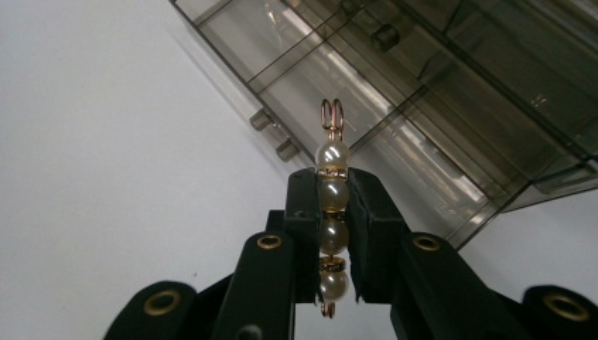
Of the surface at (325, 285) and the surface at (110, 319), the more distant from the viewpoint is the surface at (110, 319).
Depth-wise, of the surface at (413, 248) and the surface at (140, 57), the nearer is the surface at (413, 248).
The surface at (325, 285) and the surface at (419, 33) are 4.5 inches apart.
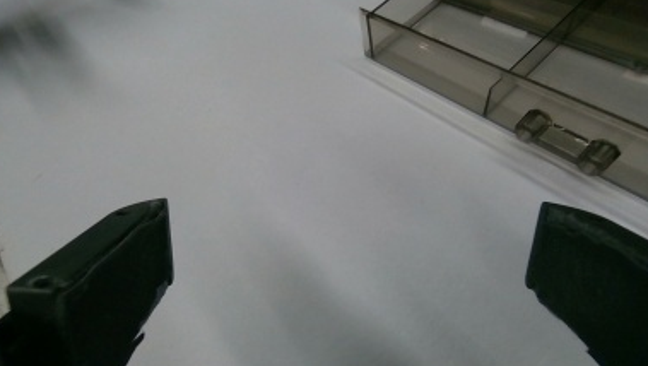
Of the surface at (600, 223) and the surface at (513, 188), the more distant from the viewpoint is the surface at (513, 188).
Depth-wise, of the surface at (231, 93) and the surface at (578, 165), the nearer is the surface at (578, 165).
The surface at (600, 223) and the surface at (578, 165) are 3.1 inches apart.
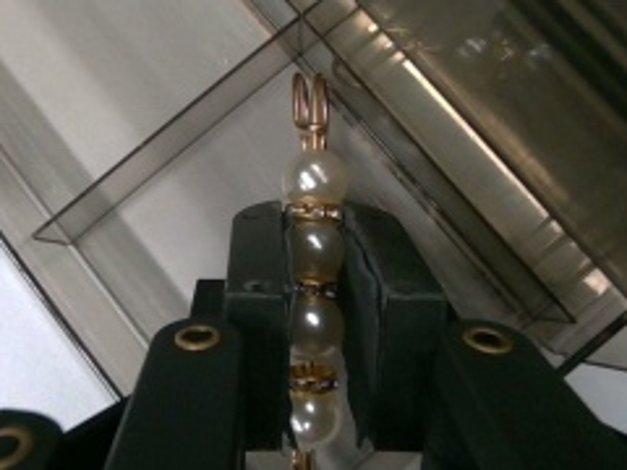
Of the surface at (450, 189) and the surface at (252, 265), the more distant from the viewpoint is the surface at (450, 189).
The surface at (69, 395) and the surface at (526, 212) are 4.0 inches apart.
